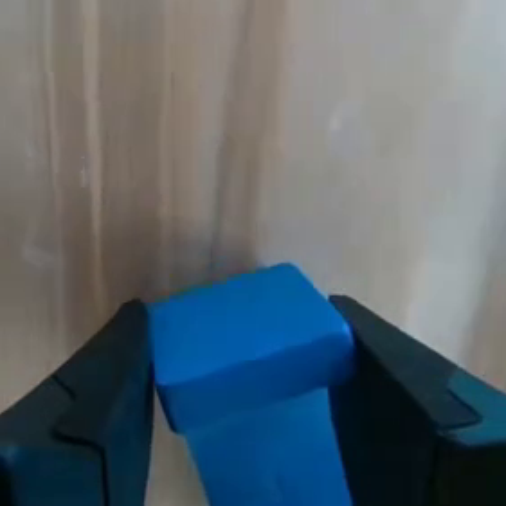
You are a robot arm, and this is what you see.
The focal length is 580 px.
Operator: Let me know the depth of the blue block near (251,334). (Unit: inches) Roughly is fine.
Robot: Roughly 4 in.
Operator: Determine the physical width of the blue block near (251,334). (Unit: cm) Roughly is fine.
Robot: 3 cm, roughly.
